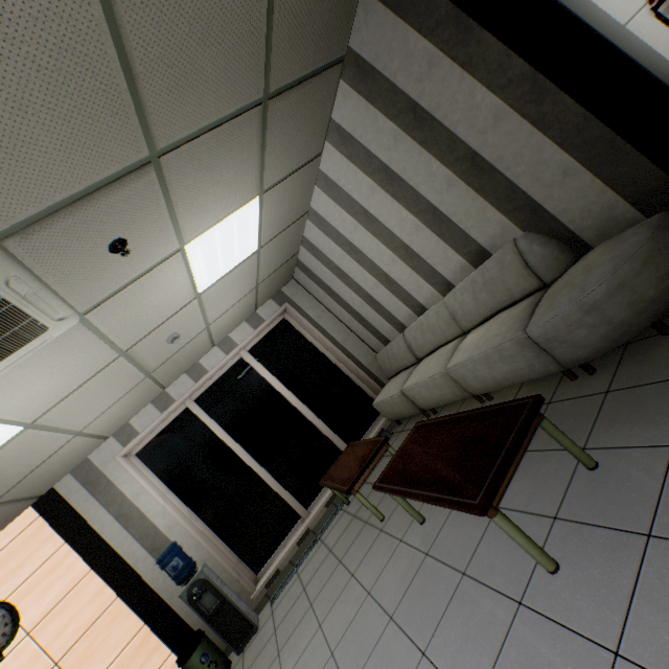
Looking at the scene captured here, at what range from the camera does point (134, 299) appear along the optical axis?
3.05m

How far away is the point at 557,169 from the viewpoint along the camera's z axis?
8.25ft

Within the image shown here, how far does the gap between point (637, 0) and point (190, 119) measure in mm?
3162

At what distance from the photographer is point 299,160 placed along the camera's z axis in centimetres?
359

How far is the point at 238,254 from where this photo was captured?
13.2 ft

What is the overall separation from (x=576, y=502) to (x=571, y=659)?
0.76 m

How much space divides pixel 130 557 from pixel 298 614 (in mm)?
2543

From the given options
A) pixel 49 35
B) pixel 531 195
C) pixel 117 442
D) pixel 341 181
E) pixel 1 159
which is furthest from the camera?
pixel 117 442

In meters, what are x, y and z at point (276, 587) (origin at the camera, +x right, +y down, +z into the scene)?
(-0.83, 3.64, 4.80)

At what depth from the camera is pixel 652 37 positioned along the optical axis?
7.07 feet

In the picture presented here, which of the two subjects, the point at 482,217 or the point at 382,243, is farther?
the point at 382,243

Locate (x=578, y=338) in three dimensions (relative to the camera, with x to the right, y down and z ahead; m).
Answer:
(1.79, 0.03, 2.45)

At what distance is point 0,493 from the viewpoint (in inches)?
143

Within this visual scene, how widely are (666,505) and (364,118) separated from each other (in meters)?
3.58

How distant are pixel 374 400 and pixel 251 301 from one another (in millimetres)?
2743

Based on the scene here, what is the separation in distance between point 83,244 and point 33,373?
1303 mm

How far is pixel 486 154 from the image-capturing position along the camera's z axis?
2762 mm

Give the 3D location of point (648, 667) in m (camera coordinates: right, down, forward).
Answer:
(1.11, 1.18, 1.18)

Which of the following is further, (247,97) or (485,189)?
(485,189)

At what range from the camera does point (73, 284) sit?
2375 mm

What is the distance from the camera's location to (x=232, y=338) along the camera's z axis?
19.4 feet

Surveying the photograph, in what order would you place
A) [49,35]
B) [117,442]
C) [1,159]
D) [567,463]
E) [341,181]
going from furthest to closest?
1. [117,442]
2. [341,181]
3. [567,463]
4. [1,159]
5. [49,35]

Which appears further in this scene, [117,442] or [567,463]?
[117,442]
